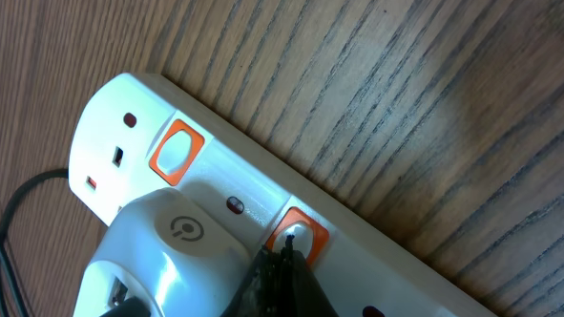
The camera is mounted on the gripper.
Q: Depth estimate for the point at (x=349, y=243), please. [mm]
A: 95 mm
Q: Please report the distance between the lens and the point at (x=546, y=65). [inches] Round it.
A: 3 in
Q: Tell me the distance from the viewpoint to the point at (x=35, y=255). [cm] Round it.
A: 22 cm
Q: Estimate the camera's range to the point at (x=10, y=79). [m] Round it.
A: 0.19 m
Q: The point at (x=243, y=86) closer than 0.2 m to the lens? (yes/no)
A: yes
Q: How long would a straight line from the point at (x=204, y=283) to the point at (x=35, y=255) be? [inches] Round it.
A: 9 in
